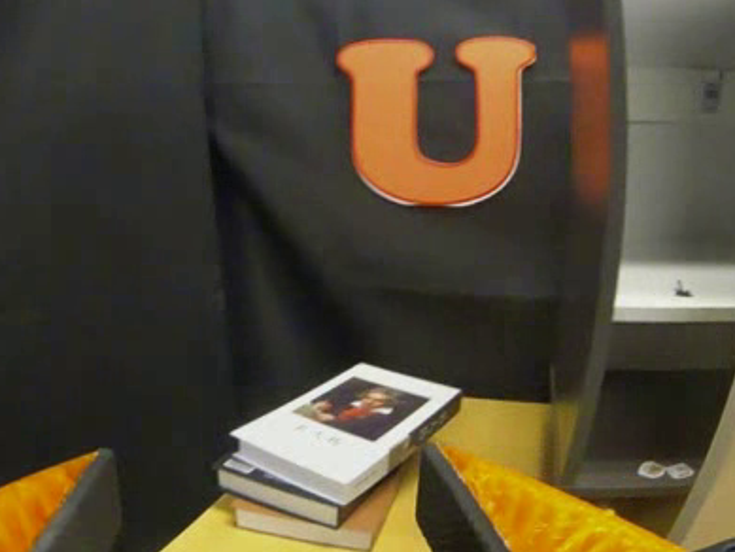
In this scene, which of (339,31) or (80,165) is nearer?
(80,165)

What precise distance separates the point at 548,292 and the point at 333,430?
1.449ft

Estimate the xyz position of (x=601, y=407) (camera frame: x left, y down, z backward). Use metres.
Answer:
(-0.268, 0.175, -0.642)

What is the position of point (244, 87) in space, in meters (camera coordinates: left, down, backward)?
(0.198, -0.348, -0.929)

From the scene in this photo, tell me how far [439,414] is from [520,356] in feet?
0.992

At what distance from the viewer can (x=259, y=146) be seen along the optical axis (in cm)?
95.3

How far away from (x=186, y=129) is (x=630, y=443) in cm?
78.7

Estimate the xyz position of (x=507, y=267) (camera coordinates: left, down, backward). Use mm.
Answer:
(-216, -11, -915)

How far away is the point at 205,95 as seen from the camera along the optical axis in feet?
3.070

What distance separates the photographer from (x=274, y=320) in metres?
1.047

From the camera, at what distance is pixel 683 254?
61.3 cm

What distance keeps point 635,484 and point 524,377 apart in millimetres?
460

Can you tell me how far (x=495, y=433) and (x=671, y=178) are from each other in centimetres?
45.0

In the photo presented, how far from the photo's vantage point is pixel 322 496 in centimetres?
58.2

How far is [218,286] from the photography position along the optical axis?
1002 mm

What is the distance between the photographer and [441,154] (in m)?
0.901

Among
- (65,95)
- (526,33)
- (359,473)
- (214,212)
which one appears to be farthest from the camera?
(214,212)

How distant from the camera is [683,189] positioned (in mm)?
664

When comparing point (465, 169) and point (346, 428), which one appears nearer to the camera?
point (346, 428)

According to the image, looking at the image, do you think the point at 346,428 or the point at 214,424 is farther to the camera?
the point at 214,424

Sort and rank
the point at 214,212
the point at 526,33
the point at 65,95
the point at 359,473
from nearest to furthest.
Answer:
the point at 359,473
the point at 65,95
the point at 526,33
the point at 214,212

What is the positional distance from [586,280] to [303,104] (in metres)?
0.579

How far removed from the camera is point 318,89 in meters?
0.914
